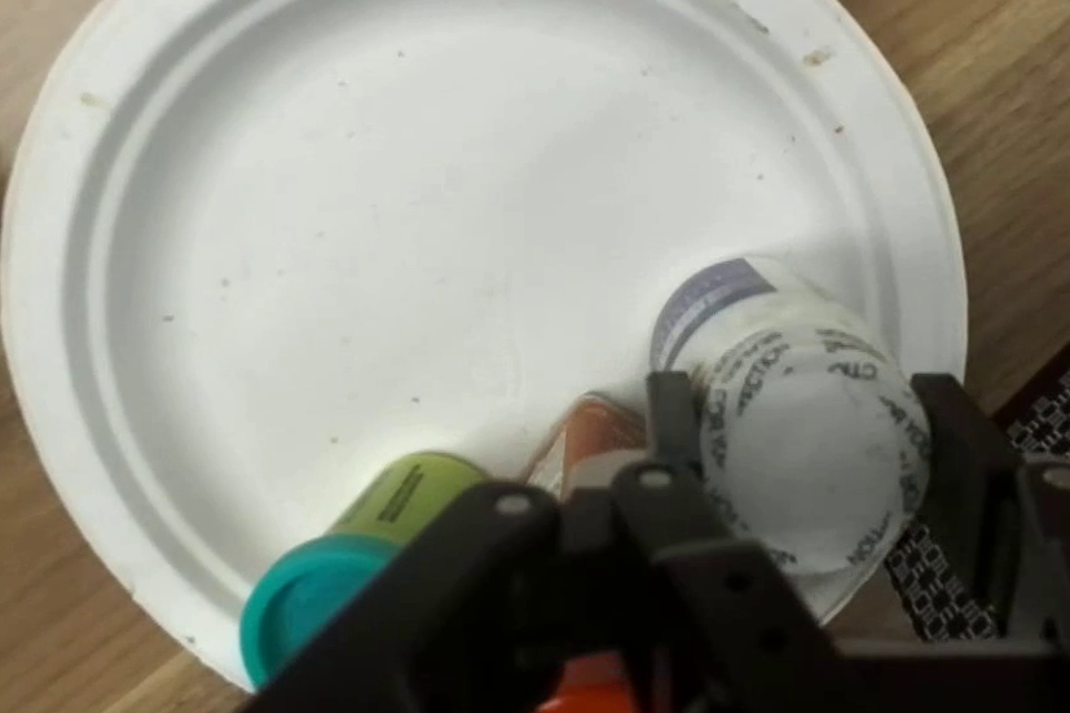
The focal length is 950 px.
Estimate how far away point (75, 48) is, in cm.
19.5
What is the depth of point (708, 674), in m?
0.09
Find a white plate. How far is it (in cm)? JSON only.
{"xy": [463, 88], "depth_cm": 21.6}
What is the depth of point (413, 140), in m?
0.22
